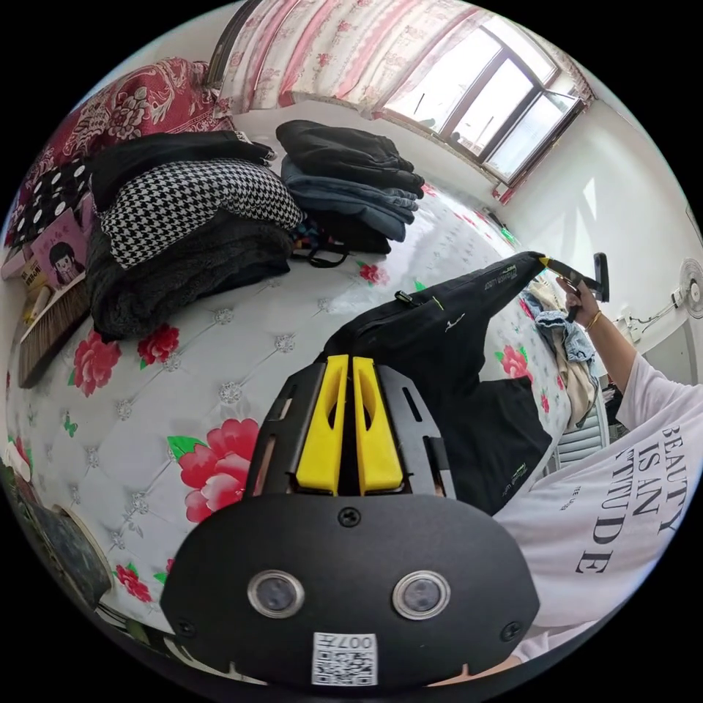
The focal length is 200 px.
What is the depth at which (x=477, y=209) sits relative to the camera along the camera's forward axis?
1.78m

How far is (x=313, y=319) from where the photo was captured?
425mm

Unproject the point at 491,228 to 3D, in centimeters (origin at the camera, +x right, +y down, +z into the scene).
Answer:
(137.7, -128.5, 155.4)

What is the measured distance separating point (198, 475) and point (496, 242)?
2.16m

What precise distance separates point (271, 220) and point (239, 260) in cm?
10.2

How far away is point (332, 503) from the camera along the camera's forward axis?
4.9cm

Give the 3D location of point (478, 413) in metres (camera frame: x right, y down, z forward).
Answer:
(0.312, 0.142, 0.448)

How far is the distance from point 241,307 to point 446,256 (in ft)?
2.71

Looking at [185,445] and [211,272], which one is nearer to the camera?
[185,445]

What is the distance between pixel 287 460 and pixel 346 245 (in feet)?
1.96

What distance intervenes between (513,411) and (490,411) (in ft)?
0.47

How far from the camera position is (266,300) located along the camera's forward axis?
0.40 m

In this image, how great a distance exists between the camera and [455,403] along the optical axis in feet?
1.43

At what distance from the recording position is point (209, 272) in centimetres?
30.1

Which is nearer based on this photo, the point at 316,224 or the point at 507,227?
the point at 316,224

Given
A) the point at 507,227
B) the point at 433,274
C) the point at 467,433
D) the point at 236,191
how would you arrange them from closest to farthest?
1. the point at 236,191
2. the point at 467,433
3. the point at 433,274
4. the point at 507,227

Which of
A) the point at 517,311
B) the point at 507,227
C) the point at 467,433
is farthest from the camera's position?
the point at 507,227

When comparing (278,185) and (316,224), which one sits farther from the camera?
(316,224)

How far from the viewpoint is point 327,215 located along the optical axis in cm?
45.0

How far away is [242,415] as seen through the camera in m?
0.30

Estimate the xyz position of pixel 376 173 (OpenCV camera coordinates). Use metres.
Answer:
(0.053, -0.434, 0.369)

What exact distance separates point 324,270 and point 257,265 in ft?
0.57

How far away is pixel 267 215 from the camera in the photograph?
1.058 ft
